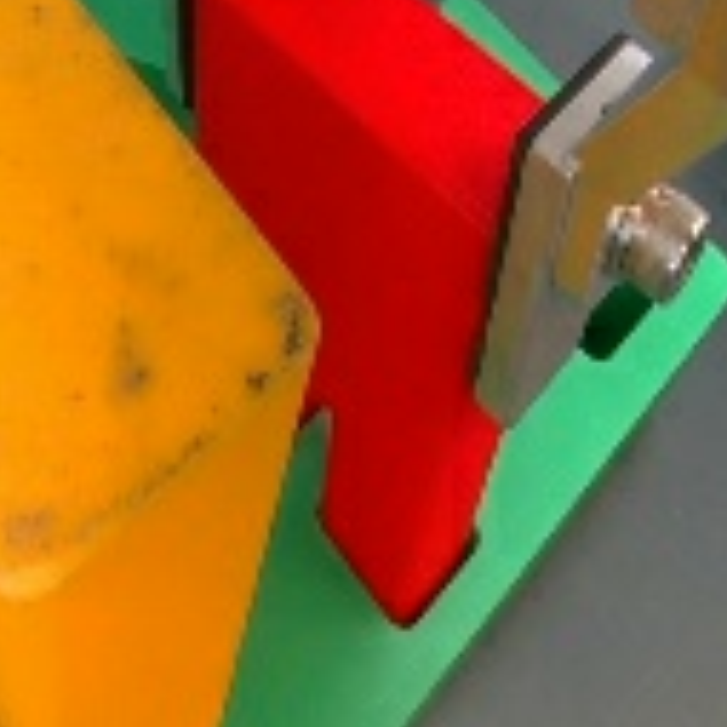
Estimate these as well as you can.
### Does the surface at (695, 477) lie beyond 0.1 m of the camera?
yes

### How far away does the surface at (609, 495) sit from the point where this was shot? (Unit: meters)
That's 0.269 m.

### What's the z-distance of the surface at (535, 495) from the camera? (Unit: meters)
I'd estimate 0.212 m.

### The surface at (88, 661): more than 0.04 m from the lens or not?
yes

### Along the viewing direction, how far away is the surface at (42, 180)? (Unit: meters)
The surface at (42, 180) sits about 0.076 m away.

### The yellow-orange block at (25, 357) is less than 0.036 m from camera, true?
no

